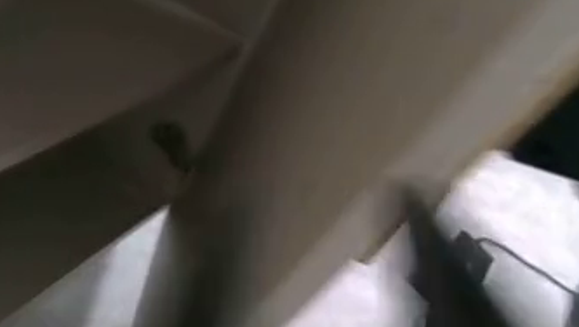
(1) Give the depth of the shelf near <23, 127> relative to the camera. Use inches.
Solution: 15.8 in
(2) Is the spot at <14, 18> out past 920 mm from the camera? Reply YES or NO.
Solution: NO
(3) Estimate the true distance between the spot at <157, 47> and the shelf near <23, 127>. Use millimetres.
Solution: 171 mm
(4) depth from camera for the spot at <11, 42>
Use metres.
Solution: 0.453 m
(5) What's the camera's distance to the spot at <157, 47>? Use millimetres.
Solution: 536 mm
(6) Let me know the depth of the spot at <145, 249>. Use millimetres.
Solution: 869 mm
